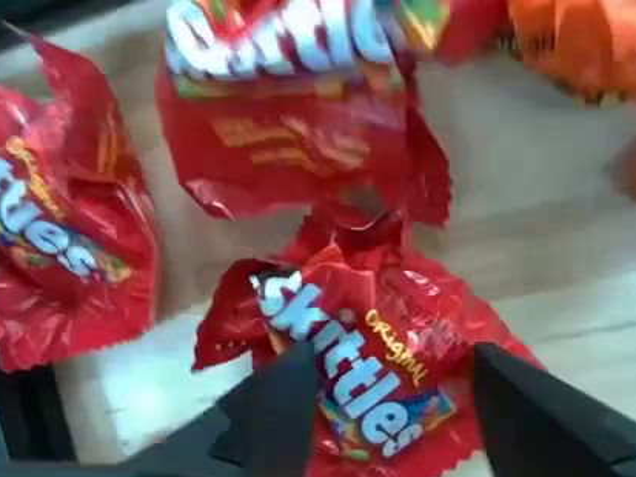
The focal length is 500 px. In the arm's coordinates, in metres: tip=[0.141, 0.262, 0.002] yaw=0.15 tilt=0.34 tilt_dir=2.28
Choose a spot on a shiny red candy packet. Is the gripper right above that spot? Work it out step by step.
Shiny red candy packet: pixel (40, 156)
Where the gripper would land: (400, 368)
Error right in the image ≈ -0.077 m
Error up in the image ≈ 0.046 m
Image right, in the arm's axes = (cos(yaw), sin(yaw)) = (cos(0.15), sin(0.15)) = (0.989, 0.149)
Image up, in the arm's axes = (-sin(yaw), cos(yaw)) = (-0.149, 0.989)
Move = error right · image right + error up · image up = -0.077 · (0.989, 0.149) + 0.046 · (-0.149, 0.989) = (-0.083, 0.034) m
Target = tip + move = (0.141, 0.262) + (-0.083, 0.034) = (0.058, 0.296) m
Distance to move = √((-0.083)² + 0.034²) = 0.090 m
Lined up (within 0.02 m)? 0.090 ≥ 0.02, so no
